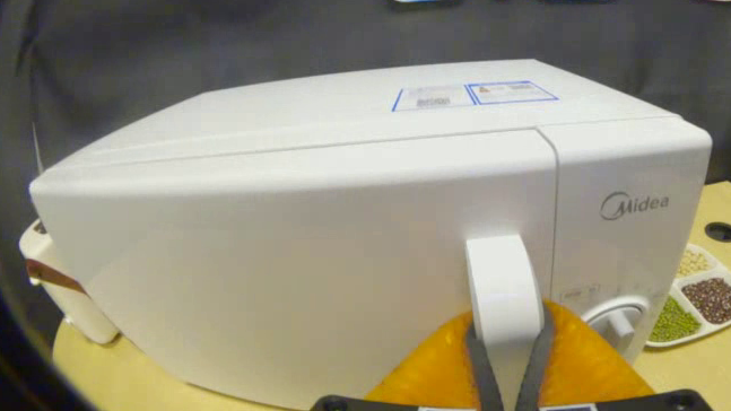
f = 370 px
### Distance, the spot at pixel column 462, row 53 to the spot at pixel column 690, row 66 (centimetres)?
39.8 cm

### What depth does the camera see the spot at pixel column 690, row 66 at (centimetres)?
36.4 cm

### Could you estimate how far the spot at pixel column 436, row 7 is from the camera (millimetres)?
424 mm

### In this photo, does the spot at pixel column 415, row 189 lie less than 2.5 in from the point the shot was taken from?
no

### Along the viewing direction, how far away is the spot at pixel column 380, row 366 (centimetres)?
18.4 cm

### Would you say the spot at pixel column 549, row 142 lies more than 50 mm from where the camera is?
yes

